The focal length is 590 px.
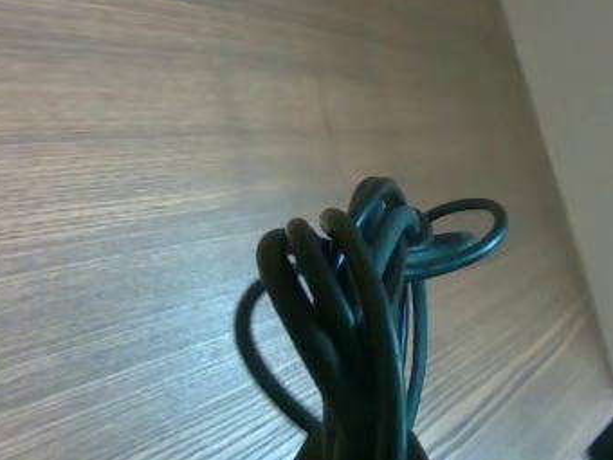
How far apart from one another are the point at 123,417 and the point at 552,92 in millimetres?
740

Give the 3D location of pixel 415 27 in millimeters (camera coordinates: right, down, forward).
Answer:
(124, -227, 655)

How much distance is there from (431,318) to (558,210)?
38.3cm

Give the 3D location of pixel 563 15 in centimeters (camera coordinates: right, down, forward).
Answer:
(36.1, -30.2, 79.6)

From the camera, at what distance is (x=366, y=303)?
87 mm

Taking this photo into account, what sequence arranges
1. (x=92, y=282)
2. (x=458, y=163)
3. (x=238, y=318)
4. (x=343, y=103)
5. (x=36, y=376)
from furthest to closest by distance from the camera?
(x=458, y=163), (x=343, y=103), (x=238, y=318), (x=92, y=282), (x=36, y=376)

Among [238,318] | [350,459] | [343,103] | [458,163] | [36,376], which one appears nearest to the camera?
[350,459]

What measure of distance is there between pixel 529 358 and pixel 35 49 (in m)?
0.571

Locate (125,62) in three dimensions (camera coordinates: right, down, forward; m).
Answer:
(-0.114, -0.106, 0.387)

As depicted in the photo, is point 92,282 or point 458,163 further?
point 458,163

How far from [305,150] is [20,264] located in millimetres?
236

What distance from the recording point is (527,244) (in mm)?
720

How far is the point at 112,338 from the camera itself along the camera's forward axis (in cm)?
33.5

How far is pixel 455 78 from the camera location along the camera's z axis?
0.692 meters

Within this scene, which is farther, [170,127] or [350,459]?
[170,127]

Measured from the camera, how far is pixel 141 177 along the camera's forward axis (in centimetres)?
37.4

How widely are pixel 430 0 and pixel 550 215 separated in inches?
13.07

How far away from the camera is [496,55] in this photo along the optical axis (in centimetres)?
79.3

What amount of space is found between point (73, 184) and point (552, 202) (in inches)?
26.23

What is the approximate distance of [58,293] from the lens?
0.323 meters

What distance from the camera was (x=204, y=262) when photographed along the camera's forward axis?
1.278ft

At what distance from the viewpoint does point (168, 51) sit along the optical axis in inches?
16.25

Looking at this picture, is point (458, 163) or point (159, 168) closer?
point (159, 168)
